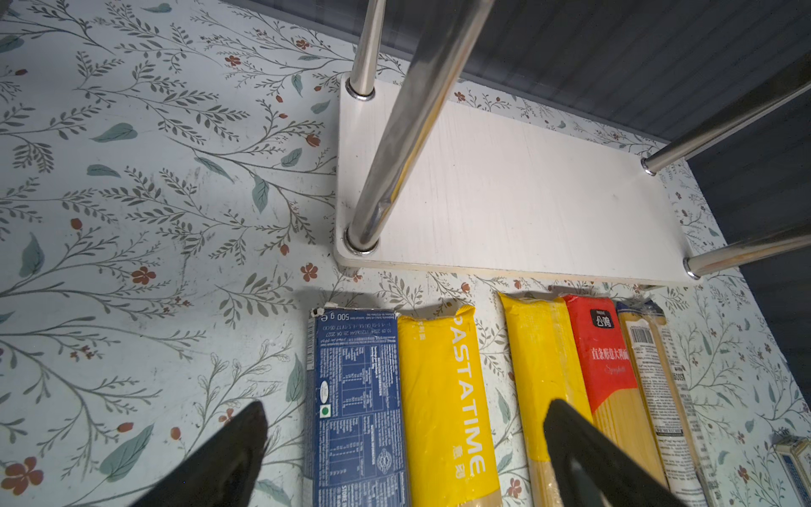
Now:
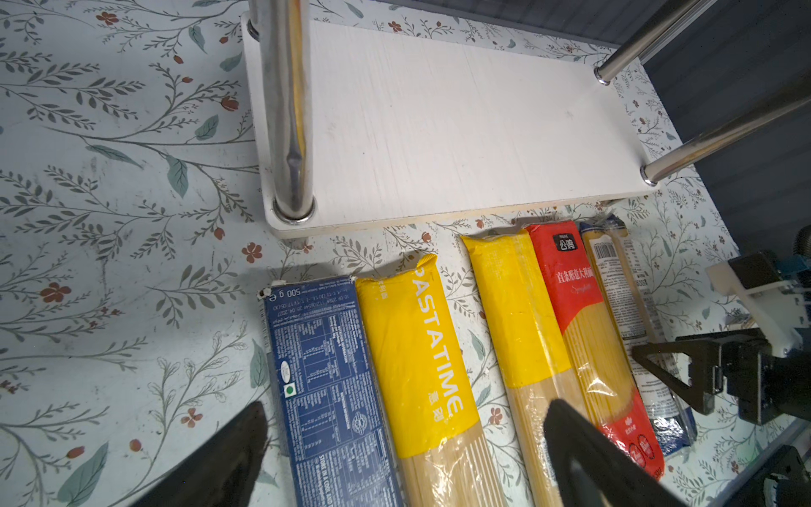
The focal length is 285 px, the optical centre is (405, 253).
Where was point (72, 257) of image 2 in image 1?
[163, 247]
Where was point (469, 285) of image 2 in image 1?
[501, 343]
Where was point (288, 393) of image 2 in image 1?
[323, 414]
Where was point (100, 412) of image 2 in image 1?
[154, 393]
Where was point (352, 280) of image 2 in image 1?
[396, 316]
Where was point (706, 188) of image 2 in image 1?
[751, 291]
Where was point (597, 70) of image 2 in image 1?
[644, 161]
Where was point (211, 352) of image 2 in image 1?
[257, 358]
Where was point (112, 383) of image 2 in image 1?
[169, 368]
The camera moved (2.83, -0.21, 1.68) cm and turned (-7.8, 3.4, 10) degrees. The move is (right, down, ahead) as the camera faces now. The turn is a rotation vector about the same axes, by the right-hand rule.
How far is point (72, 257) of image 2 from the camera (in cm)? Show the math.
Match in image 1: (163, 247)
Lens distortion: small
Without the rotation = (163, 247) rotated by (7.8, -3.4, -10) degrees = (131, 253)
Parallax in x = 131 - 72 = 59 px
Pixels from centre = 131 - 405 = -274 px
Depth = (focal length * move right - pixels from centre * move ahead) / parallax = (285 * 2.83 - (-274) * 1.68) / 59 = (806.55 - (-460.32)) / 59 = 1266.87 / 59 = 21.5 cm
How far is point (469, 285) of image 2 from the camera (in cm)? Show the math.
Match in image 1: (501, 343)
Lens distortion: small
Without the rotation = (501, 343) rotated by (7.8, -3.4, -10) degrees = (490, 285)
Parallax in x = 490 - 469 = 21 px
Pixels from centre = 490 - 405 = 85 px
Depth = (focal length * move right - pixels from centre * move ahead) / parallax = (285 * 2.83 - 85 * 1.68) / 21 = (806.55 - 142.8) / 21 = 663.75 / 21 = 31.6 cm
